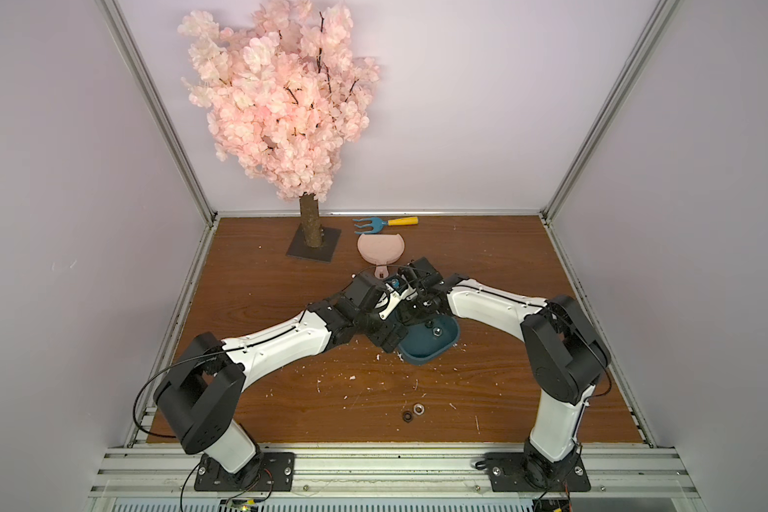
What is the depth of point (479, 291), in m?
0.632
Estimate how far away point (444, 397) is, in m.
0.848
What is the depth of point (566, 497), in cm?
71.9
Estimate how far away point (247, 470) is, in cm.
65.3
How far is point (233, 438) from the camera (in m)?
0.569
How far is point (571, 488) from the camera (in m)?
0.723
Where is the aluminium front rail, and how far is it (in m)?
(324, 471), 0.767 m
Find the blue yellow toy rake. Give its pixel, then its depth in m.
(374, 226), 1.193 m
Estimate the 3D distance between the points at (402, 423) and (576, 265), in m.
0.757
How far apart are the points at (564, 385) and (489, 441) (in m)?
0.385
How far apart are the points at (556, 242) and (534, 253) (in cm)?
15.0
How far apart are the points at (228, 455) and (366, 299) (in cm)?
34.4
